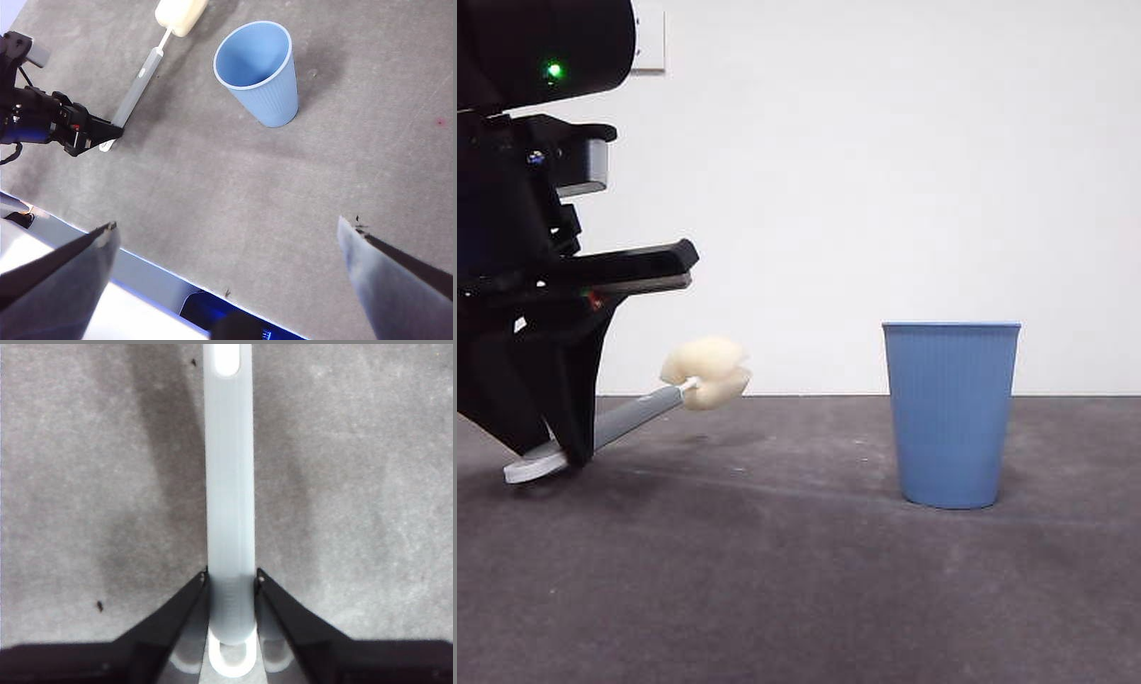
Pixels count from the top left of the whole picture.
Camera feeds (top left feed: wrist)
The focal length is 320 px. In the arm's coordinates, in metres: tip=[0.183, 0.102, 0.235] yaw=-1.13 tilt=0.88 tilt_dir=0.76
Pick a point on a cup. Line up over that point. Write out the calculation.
Cup: at (258, 71)
Where the gripper would land: (307, 287)
Error right in the image ≈ -0.029 m
Error up in the image ≈ 0.249 m
Image right, in the arm's axes = (cos(yaw), sin(yaw)) = (cos(-1.13), sin(-1.13)) = (0.427, -0.904)
Image up, in the arm's axes = (-sin(yaw), cos(yaw)) = (0.904, 0.427)
Move = error right × image right + error up × image up = -0.029 × (0.427, -0.904) + 0.249 × (0.904, 0.427) = (0.213, 0.133) m
New position = tip + move = (0.183, 0.102) + (0.213, 0.133) = (0.396, 0.235) m
Distance to move = √(0.213² + 0.133²) = 0.251 m
Lined up before the move (within 0.02 m)? 0.251 ≥ 0.02, so no
